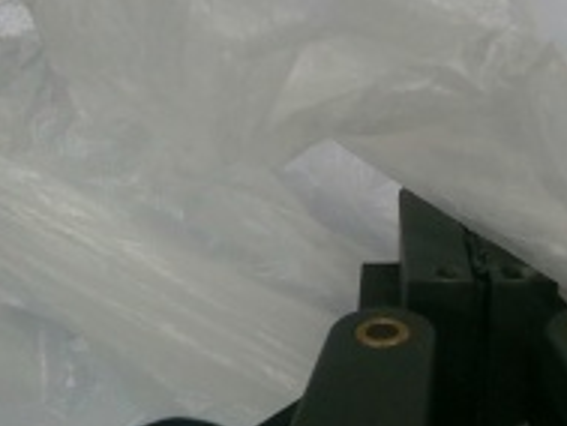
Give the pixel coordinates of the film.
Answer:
(157, 151)

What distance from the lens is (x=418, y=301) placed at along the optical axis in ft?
0.251

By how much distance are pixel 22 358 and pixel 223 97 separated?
2.25 inches

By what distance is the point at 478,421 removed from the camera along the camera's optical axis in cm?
7.7

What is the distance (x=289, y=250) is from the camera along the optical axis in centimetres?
11.9

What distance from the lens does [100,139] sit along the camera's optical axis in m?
0.131

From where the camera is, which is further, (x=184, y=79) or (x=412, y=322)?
(x=184, y=79)

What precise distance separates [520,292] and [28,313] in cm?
8.0

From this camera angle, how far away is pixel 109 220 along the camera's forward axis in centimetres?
12.1

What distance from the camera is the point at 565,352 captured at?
0.207 feet

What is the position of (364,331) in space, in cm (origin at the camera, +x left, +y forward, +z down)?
(-0.9, 7.1, 1.3)

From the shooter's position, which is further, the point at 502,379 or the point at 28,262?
the point at 28,262

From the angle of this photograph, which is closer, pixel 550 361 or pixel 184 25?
pixel 550 361

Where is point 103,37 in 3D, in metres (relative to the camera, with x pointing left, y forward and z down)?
(0.035, 0.140, -0.035)

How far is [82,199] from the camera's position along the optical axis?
0.124m

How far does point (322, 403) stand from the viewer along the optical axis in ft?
0.199

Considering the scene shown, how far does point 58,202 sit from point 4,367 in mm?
29

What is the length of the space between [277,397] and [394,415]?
1.98 inches
